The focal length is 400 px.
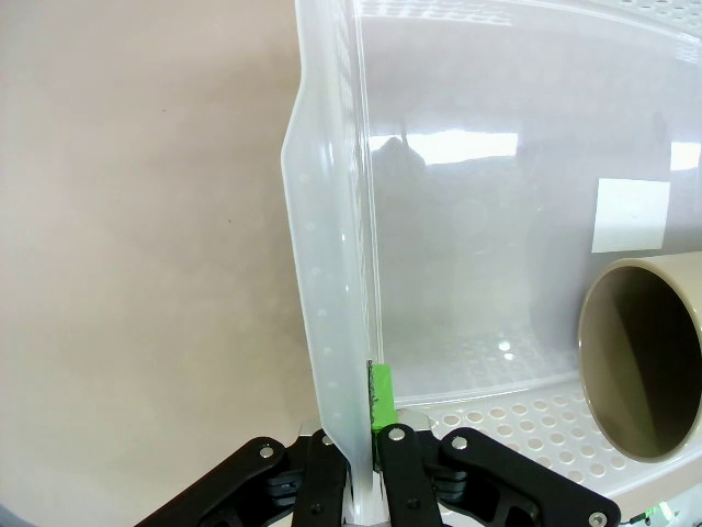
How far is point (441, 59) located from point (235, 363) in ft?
0.575

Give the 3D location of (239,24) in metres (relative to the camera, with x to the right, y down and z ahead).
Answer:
(-0.044, -0.106, 0.145)

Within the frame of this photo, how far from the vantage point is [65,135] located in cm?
15.0

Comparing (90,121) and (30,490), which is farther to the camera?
(30,490)

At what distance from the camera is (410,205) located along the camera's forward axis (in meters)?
0.167

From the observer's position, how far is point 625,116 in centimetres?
15.5

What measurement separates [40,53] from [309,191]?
0.592ft

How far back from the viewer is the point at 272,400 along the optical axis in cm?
21.0

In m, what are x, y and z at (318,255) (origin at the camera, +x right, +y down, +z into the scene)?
(-0.005, -0.003, 0.082)

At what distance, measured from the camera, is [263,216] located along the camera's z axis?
0.573 feet

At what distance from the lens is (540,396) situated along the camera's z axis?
0.200 meters

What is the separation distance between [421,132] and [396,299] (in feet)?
0.249

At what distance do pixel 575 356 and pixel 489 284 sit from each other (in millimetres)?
83

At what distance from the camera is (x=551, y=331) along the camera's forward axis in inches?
7.65

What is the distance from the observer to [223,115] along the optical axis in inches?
6.21

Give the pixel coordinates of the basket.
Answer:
(330, 276)

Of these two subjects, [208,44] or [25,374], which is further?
[25,374]
